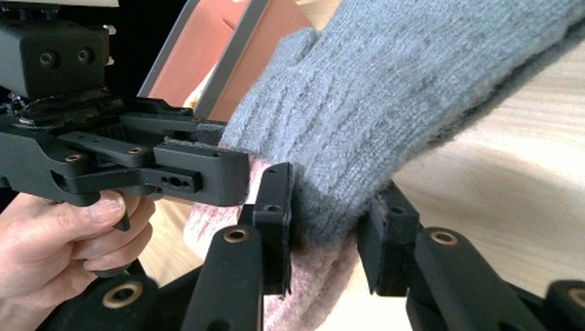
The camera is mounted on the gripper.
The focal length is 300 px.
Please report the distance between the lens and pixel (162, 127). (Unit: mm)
Pixel (162, 127) sits about 166 mm away.

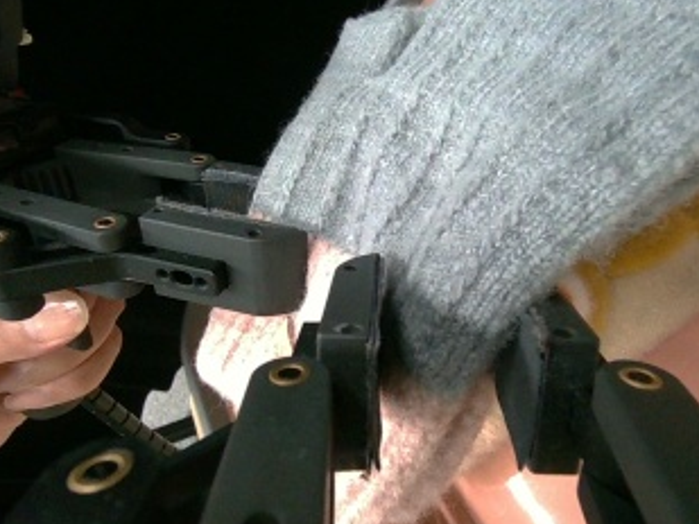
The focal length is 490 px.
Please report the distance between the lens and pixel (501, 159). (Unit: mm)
Pixel (501, 159) sits about 83 mm away.

